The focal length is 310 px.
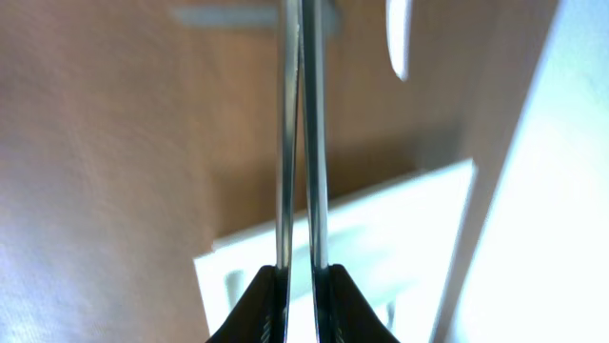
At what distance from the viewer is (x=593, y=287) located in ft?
1.541

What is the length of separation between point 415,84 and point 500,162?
10.76 inches

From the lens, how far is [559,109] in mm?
472

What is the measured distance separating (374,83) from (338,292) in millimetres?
265

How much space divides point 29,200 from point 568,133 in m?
0.642

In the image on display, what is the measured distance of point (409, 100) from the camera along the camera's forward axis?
13.36 inches

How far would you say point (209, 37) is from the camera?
0.702ft

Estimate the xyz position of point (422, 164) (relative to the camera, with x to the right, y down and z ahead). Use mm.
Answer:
(150, -10, 395)

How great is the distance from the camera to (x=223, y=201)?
0.872 ft

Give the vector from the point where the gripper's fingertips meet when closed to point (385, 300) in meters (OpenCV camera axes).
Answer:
(0.108, 0.138, 0.317)

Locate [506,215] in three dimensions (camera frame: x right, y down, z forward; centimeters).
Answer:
(36.9, 8.0, 56.3)

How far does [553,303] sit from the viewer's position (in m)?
0.520

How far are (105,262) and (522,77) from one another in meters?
0.553

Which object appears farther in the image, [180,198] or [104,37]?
[180,198]

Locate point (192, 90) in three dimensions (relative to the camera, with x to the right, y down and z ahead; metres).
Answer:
(-0.081, -0.059, 0.221)

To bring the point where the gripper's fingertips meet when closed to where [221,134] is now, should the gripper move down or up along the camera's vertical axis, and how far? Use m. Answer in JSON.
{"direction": "up", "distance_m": 0.063}

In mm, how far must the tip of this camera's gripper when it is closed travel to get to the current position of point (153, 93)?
176

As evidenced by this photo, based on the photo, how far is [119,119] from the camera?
20.4cm

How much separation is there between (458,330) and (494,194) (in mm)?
345

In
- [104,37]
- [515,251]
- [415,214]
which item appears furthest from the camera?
[515,251]

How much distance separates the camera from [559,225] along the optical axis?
495 mm

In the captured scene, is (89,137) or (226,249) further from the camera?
(226,249)

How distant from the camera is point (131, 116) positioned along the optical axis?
0.679ft

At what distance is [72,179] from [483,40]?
437 mm

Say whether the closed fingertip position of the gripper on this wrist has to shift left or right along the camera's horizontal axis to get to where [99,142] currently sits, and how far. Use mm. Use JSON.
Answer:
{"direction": "left", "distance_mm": 136}

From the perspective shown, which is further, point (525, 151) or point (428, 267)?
point (525, 151)

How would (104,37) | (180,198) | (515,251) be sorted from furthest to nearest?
(515,251), (180,198), (104,37)
